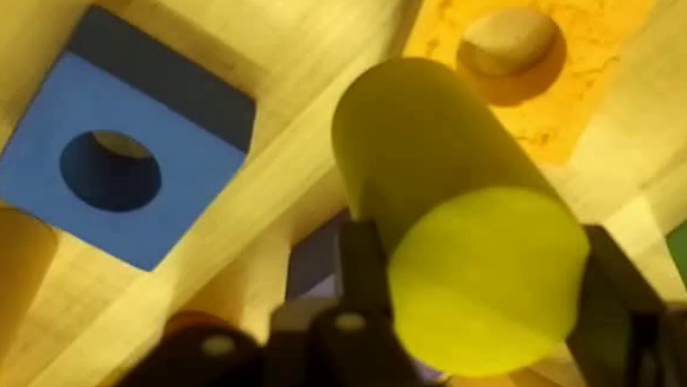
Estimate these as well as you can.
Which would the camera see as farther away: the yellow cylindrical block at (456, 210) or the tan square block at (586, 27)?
The tan square block.
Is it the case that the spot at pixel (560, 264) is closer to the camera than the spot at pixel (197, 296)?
Yes.
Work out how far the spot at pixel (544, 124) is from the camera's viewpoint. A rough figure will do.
32 centimeters.
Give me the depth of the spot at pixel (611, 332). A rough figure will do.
15 centimeters.
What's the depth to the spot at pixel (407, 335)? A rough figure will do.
15 centimeters.
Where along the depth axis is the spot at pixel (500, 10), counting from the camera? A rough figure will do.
29 centimeters.
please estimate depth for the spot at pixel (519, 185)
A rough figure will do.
15 centimeters.
